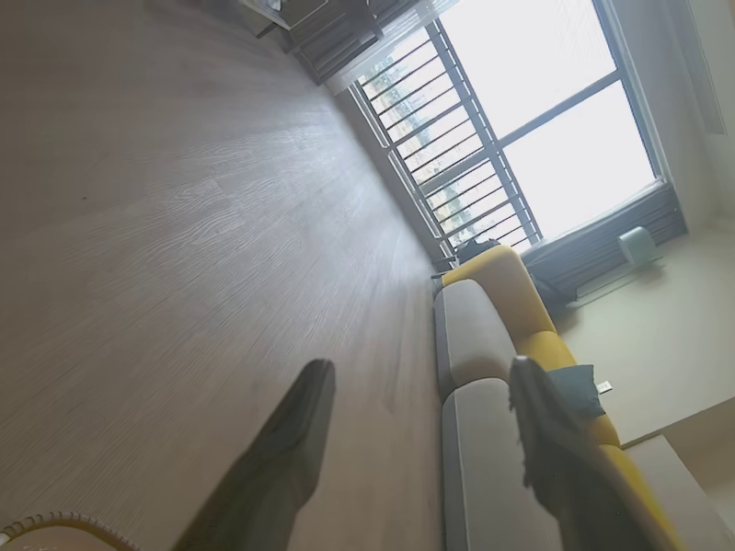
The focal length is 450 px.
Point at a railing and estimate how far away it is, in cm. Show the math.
Position in the image: (419, 99)
Edge pixels: (401, 175), (491, 129)
Size in pixels = √((491 - 401)² + (175 - 129)²) = 101 px
True size ≈ 84.2 cm
Depth = focal length · true size / size in pixels = 450 · 84.2 / 101 = 375.1 cm
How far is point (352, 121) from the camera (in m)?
3.433
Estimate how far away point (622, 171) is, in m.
3.948
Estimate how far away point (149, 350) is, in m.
0.730
